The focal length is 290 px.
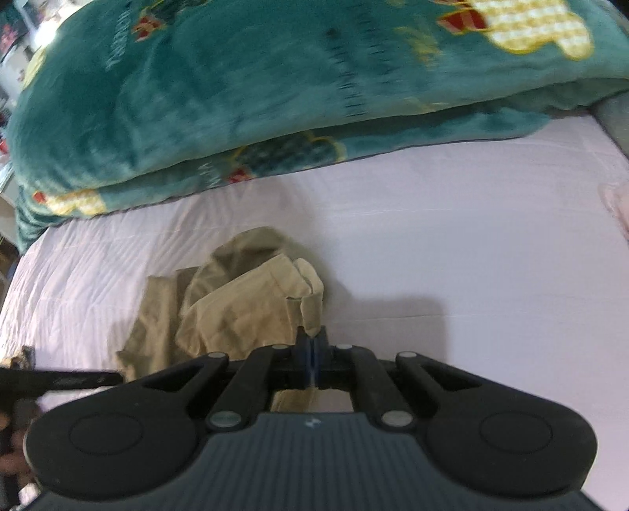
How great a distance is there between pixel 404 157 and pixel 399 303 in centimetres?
21.3

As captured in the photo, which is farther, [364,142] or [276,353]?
[364,142]

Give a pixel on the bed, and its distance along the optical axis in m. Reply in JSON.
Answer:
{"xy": [472, 236], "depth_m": 0.301}

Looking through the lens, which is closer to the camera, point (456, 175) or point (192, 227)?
point (456, 175)

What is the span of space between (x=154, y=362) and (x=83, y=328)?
0.698 feet

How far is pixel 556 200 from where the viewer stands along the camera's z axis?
28.7cm

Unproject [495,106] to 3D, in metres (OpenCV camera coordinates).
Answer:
(0.259, -0.223, 0.307)

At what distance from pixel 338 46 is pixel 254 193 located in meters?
0.237

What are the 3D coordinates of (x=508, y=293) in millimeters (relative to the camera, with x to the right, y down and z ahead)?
(211, 30, 261)

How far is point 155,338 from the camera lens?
0.325 m

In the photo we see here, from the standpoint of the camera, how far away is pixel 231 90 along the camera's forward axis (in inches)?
11.67

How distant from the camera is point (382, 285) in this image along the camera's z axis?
304mm

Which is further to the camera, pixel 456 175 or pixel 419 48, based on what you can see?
pixel 456 175

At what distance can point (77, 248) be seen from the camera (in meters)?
0.488

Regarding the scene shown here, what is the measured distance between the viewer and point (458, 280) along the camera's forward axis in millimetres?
284

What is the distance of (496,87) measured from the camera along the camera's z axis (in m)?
0.262

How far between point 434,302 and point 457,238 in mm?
84

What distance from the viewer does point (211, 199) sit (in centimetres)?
43.4

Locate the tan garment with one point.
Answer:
(236, 307)
